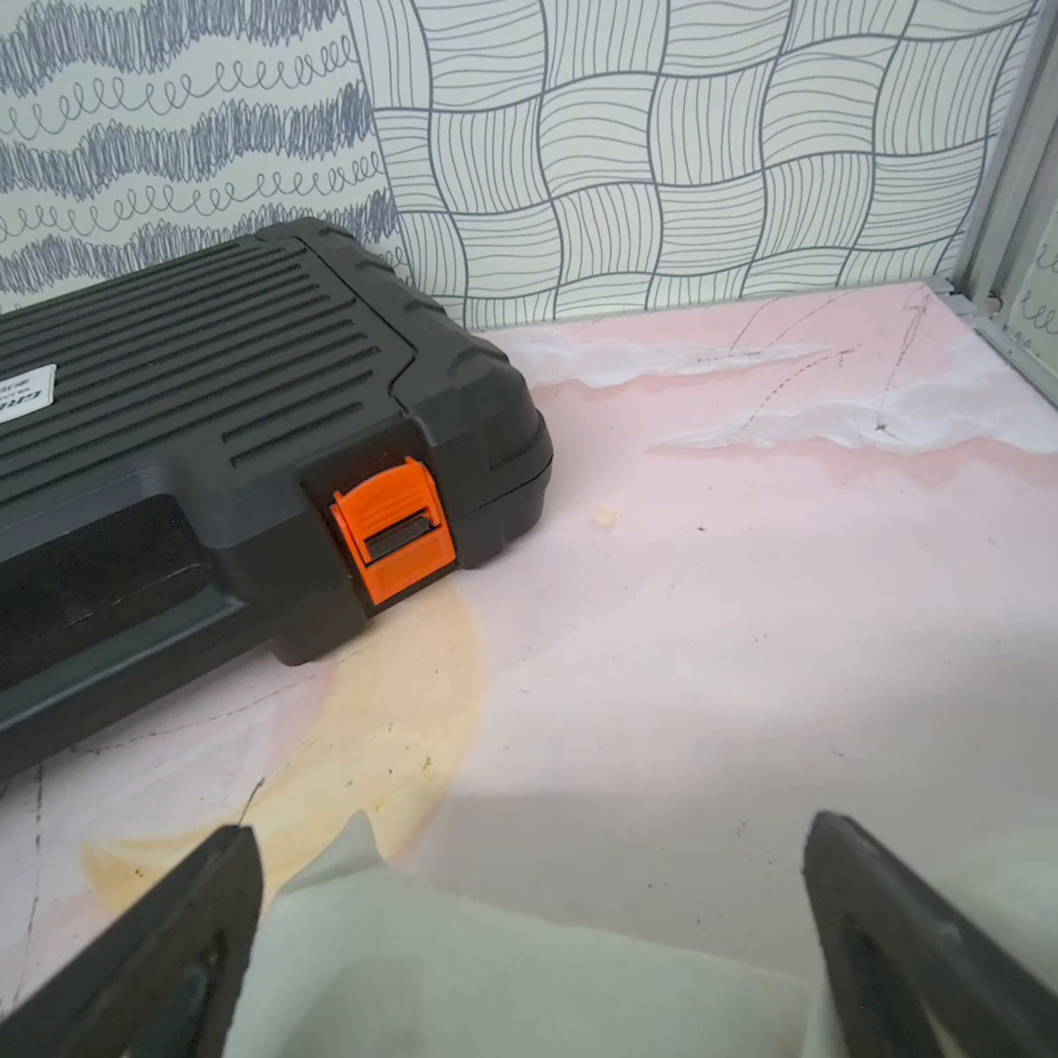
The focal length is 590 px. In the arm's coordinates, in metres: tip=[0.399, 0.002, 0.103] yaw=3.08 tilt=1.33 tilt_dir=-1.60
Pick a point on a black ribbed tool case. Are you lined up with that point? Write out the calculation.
Black ribbed tool case: at (279, 450)
Where the gripper would land if lowered vertically: (570, 1008)
Offset right in the picture ≈ -0.088 m
Offset up in the picture ≈ 0.128 m
Picture right, in the arm's axes = (cos(yaw), sin(yaw)) = (cos(3.08), sin(3.08)) = (-0.998, 0.062)
Picture up, in the arm's axes = (-sin(yaw), cos(yaw)) = (-0.062, -0.998)
Move = offset right × picture right + offset up × picture up = -0.088 × (-0.998, 0.062) + 0.128 × (-0.062, -0.998) = (0.080, -0.133) m
Goal = tip + move = (0.399, 0.002) + (0.080, -0.133) = (0.479, -0.131) m
Distance to move = √(0.080² + (-0.133)²) = 0.155 m
Lined up (within 0.02 m)? 0.155 ≥ 0.02, so no
